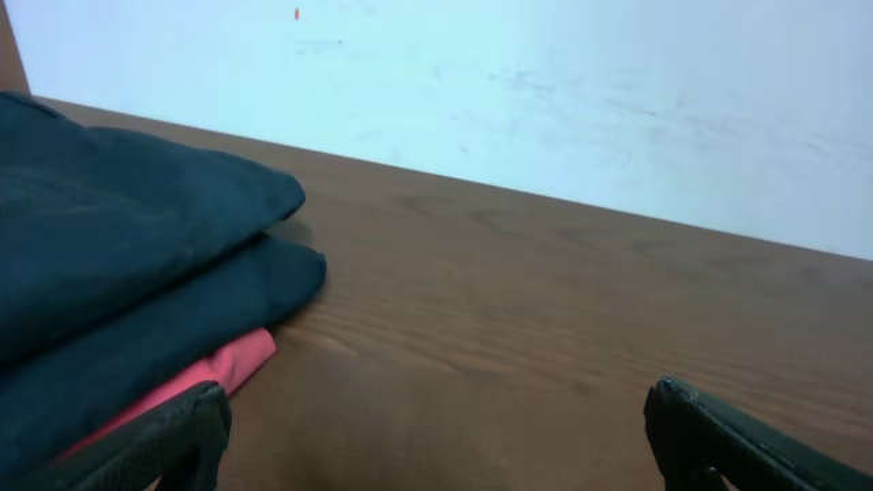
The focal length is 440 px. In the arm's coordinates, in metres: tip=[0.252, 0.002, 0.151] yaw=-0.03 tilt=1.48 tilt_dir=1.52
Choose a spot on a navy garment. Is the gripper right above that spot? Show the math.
Navy garment: pixel (68, 389)
Spot straight below the gripper: below the image
Gap right in the image ≈ -0.142 m
Gap up in the image ≈ 0.067 m
Image right, in the arm's axes = (cos(yaw), sin(yaw)) = (cos(-0.03), sin(-0.03)) = (1.000, -0.030)
Image up, in the arm's axes = (-sin(yaw), cos(yaw)) = (0.030, 1.000)
Move = gap right × image right + gap up × image up = -0.142 × (1.000, -0.030) + 0.067 × (0.030, 1.000) = (-0.140, 0.071) m
Target = tip + move = (0.252, 0.002) + (-0.140, 0.071) = (0.112, 0.073) m
Distance to move = √((-0.140)² + 0.071²) = 0.157 m
Lined up (within 0.02 m)? 0.157 ≥ 0.02, so no
